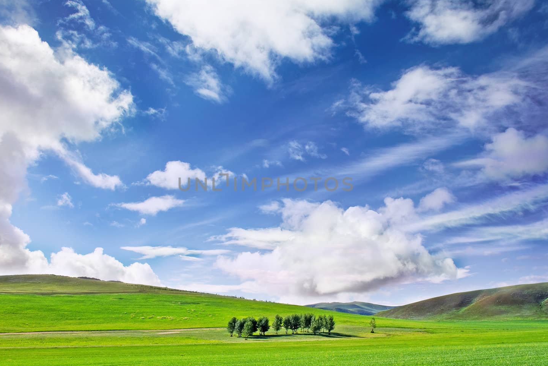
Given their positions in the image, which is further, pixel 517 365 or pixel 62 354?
pixel 62 354

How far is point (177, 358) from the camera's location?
51.9 metres

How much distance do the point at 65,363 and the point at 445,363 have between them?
50.3 metres

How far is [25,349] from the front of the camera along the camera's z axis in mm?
72339

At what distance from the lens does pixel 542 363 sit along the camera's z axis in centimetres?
3320

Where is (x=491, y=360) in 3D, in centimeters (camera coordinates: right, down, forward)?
(2322, 1908, 3768)

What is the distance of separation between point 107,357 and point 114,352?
8183 mm

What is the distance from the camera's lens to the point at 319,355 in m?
52.1

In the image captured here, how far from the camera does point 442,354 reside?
47.0 metres

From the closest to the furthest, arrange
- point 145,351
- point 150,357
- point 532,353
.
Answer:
point 532,353
point 150,357
point 145,351

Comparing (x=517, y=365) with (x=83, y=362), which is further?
(x=83, y=362)

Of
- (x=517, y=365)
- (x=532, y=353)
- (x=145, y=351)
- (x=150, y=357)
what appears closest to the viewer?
(x=517, y=365)

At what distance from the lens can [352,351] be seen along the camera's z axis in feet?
199

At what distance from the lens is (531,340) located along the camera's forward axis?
75.0 m

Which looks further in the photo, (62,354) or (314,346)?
(314,346)

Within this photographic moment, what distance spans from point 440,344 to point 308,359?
123ft

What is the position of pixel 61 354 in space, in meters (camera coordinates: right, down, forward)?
(-39.60, 32.02, 63.29)

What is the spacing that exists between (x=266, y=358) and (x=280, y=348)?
25.1m

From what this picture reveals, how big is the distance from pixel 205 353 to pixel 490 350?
45617 millimetres

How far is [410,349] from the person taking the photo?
5981cm

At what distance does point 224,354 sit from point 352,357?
2330 cm

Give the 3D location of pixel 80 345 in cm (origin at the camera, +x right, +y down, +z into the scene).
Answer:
(-4455, 3762, 7846)

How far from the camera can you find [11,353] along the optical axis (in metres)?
65.6
